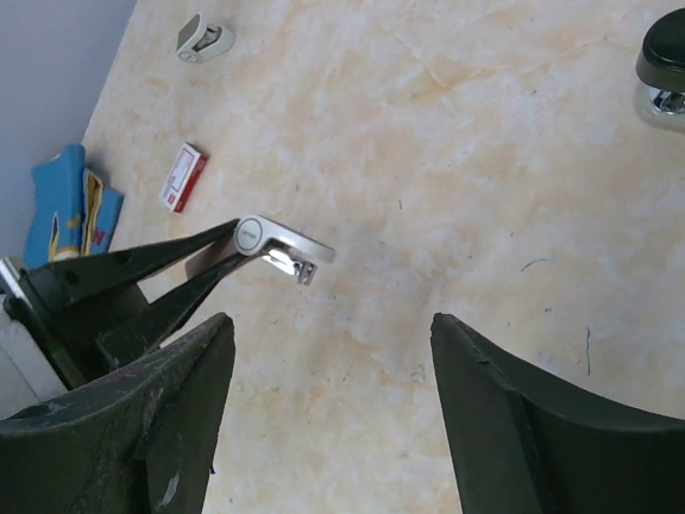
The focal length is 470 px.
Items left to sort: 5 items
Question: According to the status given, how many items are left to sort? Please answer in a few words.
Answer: 5 items

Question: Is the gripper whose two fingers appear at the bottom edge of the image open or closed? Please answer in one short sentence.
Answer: The gripper is open.

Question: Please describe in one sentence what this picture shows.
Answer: A marbled beige surface is seen from above, with a black gripper at the left grasping a pale stapler-like object, a few other small items lying around it, and two dark gripper fingers at the bottom edge.

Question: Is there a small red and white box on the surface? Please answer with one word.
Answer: Yes

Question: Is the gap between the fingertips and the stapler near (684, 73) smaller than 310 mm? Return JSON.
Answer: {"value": true}

